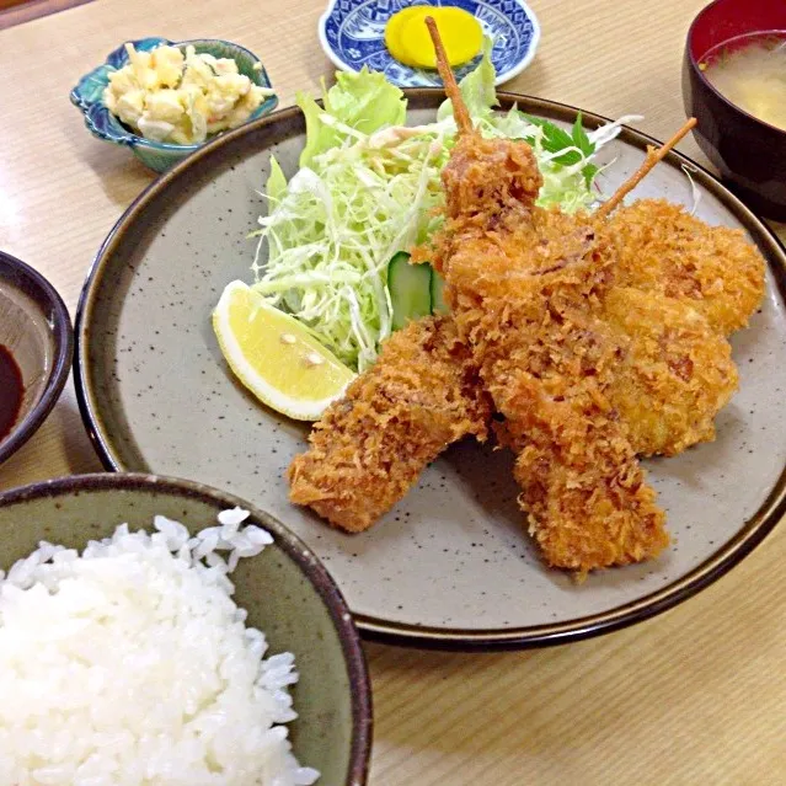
the shredded cabbage range from camera	469 mm.
the wooden skewer stick at (449, 81) aperture needed	4 mm.
the shredded cabbage longest dimension	154 mm.
width across the lemon wedge at (277, 356)	29 mm.
line length the wooden skewer stick at (449, 81) to the fried food skewer at (545, 348)	102 mm.
estimated 3D distance, the lemon wedge at (277, 356) to the shredded cabbage at (385, 201)	85 mm.
measured depth of the lemon wedge at (277, 356)	423 mm.
